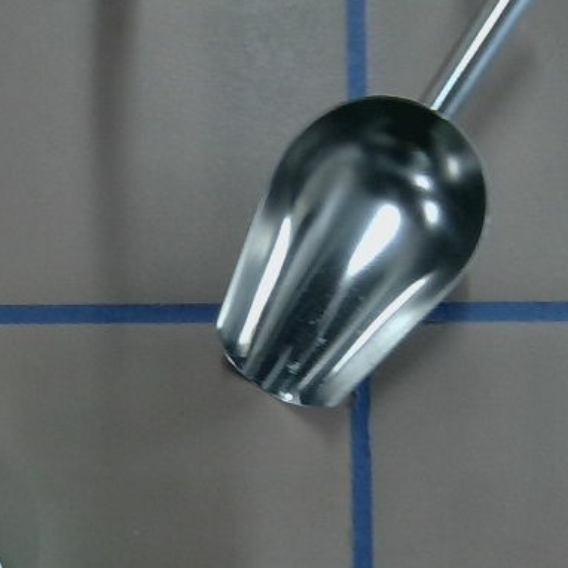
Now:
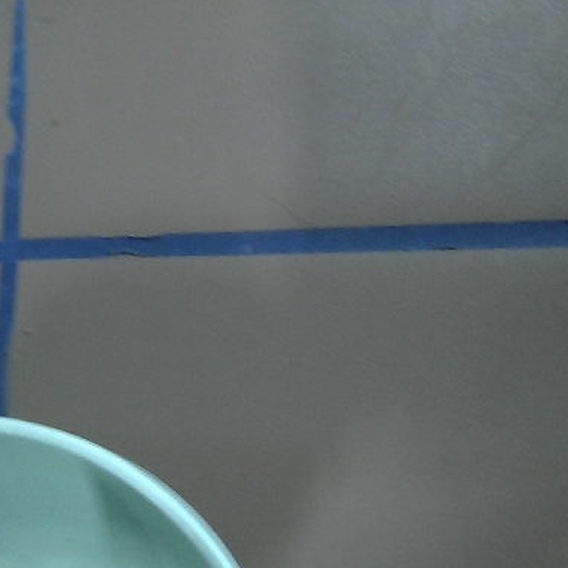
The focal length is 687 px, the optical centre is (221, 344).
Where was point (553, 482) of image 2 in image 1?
[18, 483]
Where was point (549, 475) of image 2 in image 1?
[15, 478]
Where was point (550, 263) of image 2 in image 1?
[18, 334]
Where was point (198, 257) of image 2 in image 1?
out of view
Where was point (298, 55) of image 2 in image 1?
out of view
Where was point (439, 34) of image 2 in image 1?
out of view
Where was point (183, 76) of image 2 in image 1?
out of view
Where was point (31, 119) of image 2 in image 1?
out of view
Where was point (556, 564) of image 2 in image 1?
[19, 538]
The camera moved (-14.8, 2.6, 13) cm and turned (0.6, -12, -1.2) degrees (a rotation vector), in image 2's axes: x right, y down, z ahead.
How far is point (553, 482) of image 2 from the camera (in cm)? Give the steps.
In image 1: (18, 483)
Lens distortion: small
Without the rotation = (18, 483) rotated by (-0.6, 12, 1.2) degrees = (164, 482)
Parallax in x = 164 - 553 = -389 px
Pixels from centre = 164 - 221 = -57 px
Depth = (focal length * move right - pixels from centre * move ahead) / parallax = (687 * (-14.8) - (-57) * 13) / (-389) = (-10167.6 - (-741)) / (-389) = -9426.6 / (-389) = 24.2 cm
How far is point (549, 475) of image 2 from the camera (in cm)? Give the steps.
In image 1: (15, 478)
Lens distortion: small
Without the rotation = (15, 478) rotated by (-0.6, 12, 1.2) degrees = (162, 477)
Parallax in x = 162 - 549 = -387 px
Pixels from centre = 162 - 221 = -59 px
Depth = (focal length * move right - pixels from centre * move ahead) / parallax = (687 * (-14.8) - (-59) * 13) / (-387) = (-10167.6 - (-767)) / (-387) = -9400.6 / (-387) = 24.3 cm
